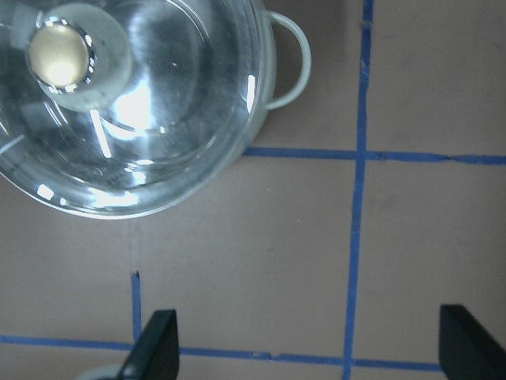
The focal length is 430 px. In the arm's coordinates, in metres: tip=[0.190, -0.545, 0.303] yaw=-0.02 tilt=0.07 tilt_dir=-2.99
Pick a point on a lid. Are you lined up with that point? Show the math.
Lid: pixel (118, 51)
Going straight down, the gripper lands at: (305, 185)
Offset right in the picture: about -0.122 m
Offset up in the picture: about 0.119 m
Picture right, in the arm's axes = (cos(yaw), sin(yaw)) = (cos(-0.02), sin(-0.02)) = (1.000, -0.020)
Picture up, in the arm's axes = (-sin(yaw), cos(yaw)) = (0.020, 1.000)
Move = offset right * picture right + offset up * picture up = -0.122 * (1.000, -0.020) + 0.119 * (0.020, 1.000) = (-0.120, 0.121) m
New position = tip + move = (0.190, -0.545) + (-0.120, 0.121) = (0.070, -0.424) m
Length of the move = sqrt((-0.120)^2 + 0.121^2) = 0.170 m
Lined up (within 0.02 m)? 0.170 >= 0.02, so no
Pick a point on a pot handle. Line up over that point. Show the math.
Pot handle: pixel (275, 17)
Going straight down, the gripper lands at: (305, 185)
Offset right in the picture: about -0.022 m
Offset up in the picture: about 0.150 m
Picture right, in the arm's axes = (cos(yaw), sin(yaw)) = (cos(-0.02), sin(-0.02)) = (1.000, -0.020)
Picture up, in the arm's axes = (-sin(yaw), cos(yaw)) = (0.020, 1.000)
Move = offset right * picture right + offset up * picture up = -0.022 * (1.000, -0.020) + 0.150 * (0.020, 1.000) = (-0.019, 0.150) m
New position = tip + move = (0.190, -0.545) + (-0.019, 0.150) = (0.171, -0.395) m
Length of the move = sqrt((-0.019)^2 + 0.150^2) = 0.151 m
Lined up before the move (within 0.02 m)? 0.151 >= 0.02, so no
